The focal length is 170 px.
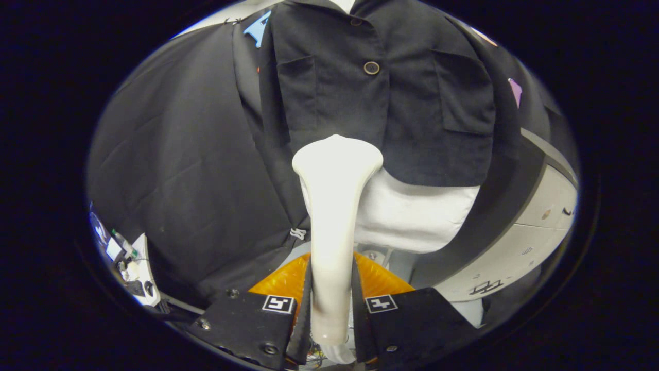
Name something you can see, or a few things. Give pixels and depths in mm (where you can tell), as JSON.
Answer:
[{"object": "dark shirt", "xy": [381, 103], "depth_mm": 197}, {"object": "garment steamer", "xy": [334, 205]}]

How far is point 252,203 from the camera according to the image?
3.277 feet

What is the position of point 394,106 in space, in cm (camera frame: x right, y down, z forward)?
(8.6, -13.2, 19.8)

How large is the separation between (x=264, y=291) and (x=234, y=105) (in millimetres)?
921

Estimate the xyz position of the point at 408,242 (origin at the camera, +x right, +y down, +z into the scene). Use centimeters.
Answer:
(14.3, 12.3, 28.1)

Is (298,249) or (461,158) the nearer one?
(461,158)

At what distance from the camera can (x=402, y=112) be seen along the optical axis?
0.197m

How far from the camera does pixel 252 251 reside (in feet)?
3.786

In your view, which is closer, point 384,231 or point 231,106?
point 384,231

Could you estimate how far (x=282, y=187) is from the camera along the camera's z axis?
116.5 cm

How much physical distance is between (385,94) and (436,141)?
0.342ft

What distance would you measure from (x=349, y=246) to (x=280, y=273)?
5.8cm

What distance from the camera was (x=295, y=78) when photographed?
0.220 metres

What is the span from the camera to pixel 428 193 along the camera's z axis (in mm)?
233

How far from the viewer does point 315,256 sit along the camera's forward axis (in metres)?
0.117

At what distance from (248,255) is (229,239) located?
0.955 ft

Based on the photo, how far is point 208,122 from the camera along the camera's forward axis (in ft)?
1.812

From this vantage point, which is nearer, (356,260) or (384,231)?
(356,260)
